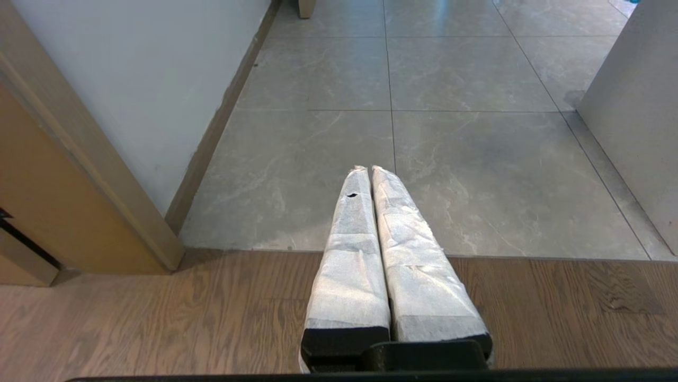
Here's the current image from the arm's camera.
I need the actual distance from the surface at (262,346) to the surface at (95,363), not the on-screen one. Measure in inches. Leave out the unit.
13.6
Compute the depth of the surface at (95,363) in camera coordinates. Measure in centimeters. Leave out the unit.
71.2
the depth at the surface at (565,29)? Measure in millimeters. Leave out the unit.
1665
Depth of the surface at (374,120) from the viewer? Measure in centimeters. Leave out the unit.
123.3
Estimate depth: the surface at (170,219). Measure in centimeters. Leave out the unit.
89.1
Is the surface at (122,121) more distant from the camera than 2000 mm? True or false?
False.
